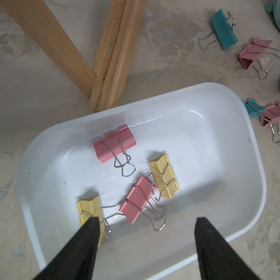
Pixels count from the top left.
The gap from the gripper tips to the yellow clip at x=89, y=206 is around 117 millimeters.
